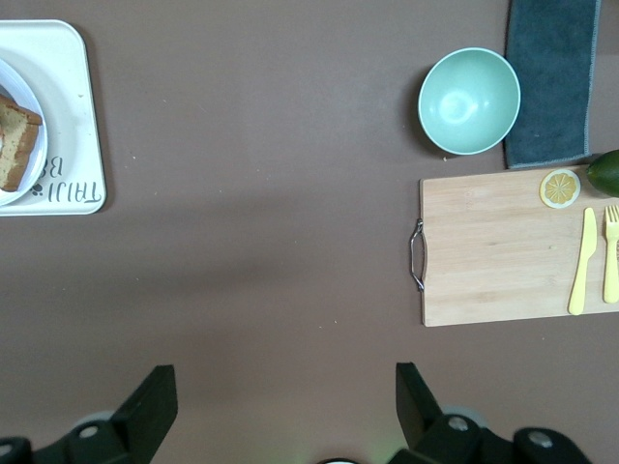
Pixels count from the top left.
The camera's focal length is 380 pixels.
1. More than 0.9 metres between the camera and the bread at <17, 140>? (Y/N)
N
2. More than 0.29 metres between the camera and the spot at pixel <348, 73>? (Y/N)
Y
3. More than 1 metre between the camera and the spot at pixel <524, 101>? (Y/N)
N
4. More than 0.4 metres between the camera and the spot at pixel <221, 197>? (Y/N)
Y
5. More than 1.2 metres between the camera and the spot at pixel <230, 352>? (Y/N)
N
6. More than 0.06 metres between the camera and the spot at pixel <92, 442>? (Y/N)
Y
